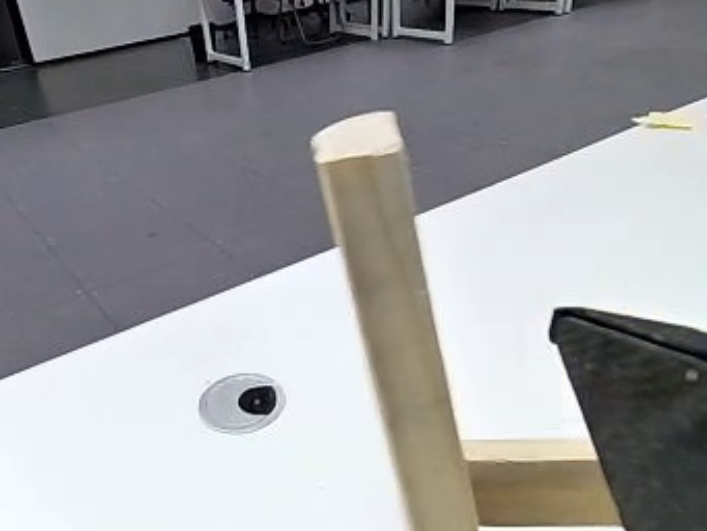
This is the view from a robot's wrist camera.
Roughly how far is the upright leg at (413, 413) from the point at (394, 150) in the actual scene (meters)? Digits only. 0.05
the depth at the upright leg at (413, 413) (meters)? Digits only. 0.12
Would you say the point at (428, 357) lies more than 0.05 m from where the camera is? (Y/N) Y.
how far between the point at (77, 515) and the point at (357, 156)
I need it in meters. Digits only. 0.33
